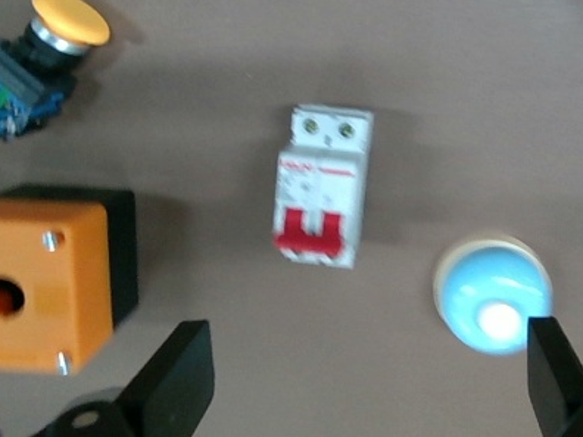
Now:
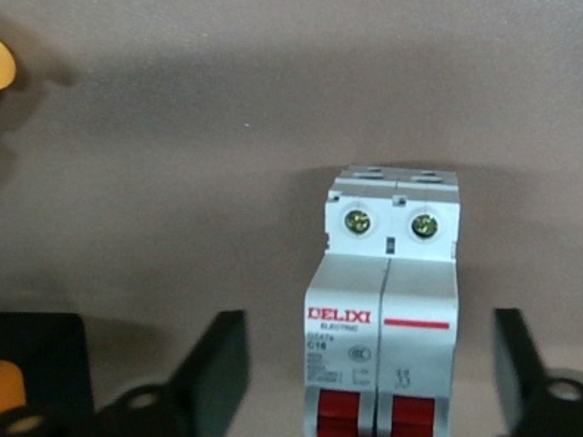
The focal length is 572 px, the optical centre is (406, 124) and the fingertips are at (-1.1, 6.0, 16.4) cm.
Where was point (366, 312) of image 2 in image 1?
[310, 165]
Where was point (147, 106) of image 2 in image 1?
[188, 60]
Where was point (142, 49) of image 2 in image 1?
[187, 25]
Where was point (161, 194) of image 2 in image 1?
[192, 116]
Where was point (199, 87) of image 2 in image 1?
[221, 51]
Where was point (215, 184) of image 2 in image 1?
[227, 111]
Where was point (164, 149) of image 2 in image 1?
[196, 88]
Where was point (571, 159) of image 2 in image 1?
[439, 108]
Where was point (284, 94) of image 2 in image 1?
[273, 59]
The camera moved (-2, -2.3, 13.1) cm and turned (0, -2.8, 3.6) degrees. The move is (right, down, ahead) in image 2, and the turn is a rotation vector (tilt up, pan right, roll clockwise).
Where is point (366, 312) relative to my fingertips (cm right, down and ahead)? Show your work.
Same point in image 1: (310, 165)
Lens distortion: small
Without the rotation = (310, 165) rotated by (0, 2.8, -3.6) degrees = (341, 170)
Parallax in y = 170 − 312 = -142 px
Pixels from centre = 170 − 124 = 46 px
Depth = (focal length × move down − pixels from centre × move ahead) ÷ parallax = (572 × (-2.3) − 46 × 13.1) ÷ (-142) = (-1315.6 − 602.6) ÷ (-142) = -1918.2 ÷ (-142) = 13.5 cm
Right of the camera = (x − centre x) × depth ÷ focal length = (366 − 406) × 13.5 ÷ 572 = -0.9 cm
Down from the camera = (y − centre y) × depth ÷ focal length = (312 − 124) × 13.5 ÷ 572 = 4.4 cm
From the fingertips = (right, down, depth) − fingertips = (-0.9, 4.4, 13.5) − (-1.1, 6.0, 16.4) = (0.2, -1.6, -2.9) cm
Is that point where the fingertips would close? no
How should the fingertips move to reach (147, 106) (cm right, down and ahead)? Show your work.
Same point in image 1: (188, 60)
Lens distortion: small
Without the rotation = (188, 60) rotated by (0, 2.8, -3.6) degrees = (216, 74)
Parallax in x = 216 − 147 = 69 px
Pixels from centre = 216 − 406 = -190 px
Depth = (focal length × move right − pixels from centre × move ahead) ÷ parallax = (572 × (-2) − (-190) × 13.1) ÷ 69 = (-1144 − (-2489)) ÷ 69 = 1345 ÷ 69 = 19.5 cm
Right of the camera = (x − centre x) × depth ÷ focal length = (147 − 406) × 19.5 ÷ 572 = -8.8 cm
Down from the camera = (y − centre y) × depth ÷ focal length = (106 − 124) × 19.5 ÷ 572 = -0.6 cm
From the fingertips = (right, down, depth) − fingertips = (-8.8, -0.6, 19.5) − (-1.1, 6.0, 16.4) = (-7.7, -6.6, 3.1) cm
Is that point where the fingertips would close? no
